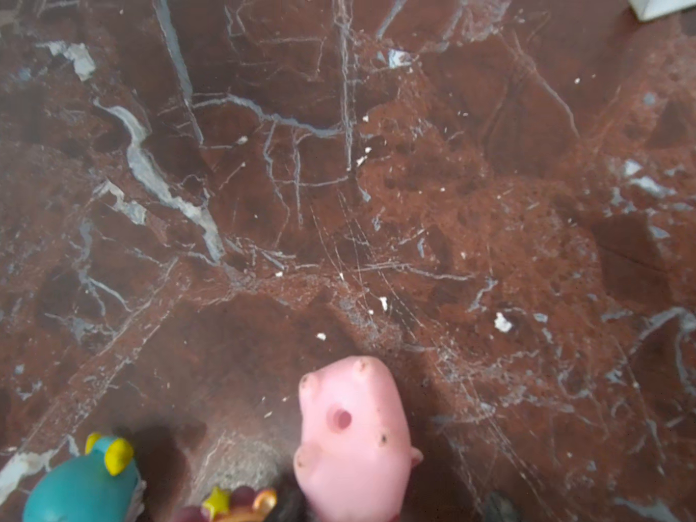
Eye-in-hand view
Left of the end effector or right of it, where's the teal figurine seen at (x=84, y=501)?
Left, no doubt.
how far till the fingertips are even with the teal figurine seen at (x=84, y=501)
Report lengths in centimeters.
That'd be 0.5 centimeters.
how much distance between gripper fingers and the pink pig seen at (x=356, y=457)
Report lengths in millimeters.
The fingertips are 17 millimeters from the pink pig seen at (x=356, y=457).
